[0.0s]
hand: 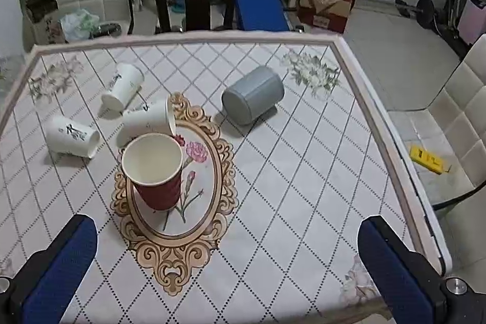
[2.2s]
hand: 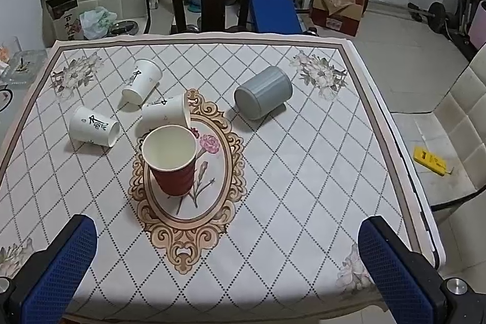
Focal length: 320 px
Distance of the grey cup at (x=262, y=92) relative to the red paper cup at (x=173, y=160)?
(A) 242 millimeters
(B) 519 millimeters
A

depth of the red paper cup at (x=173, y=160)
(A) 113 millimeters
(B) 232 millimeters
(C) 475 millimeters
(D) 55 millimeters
C

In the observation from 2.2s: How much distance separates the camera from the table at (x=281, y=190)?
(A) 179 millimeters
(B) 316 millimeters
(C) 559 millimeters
C

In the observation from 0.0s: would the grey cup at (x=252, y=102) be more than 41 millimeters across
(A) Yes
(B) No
A

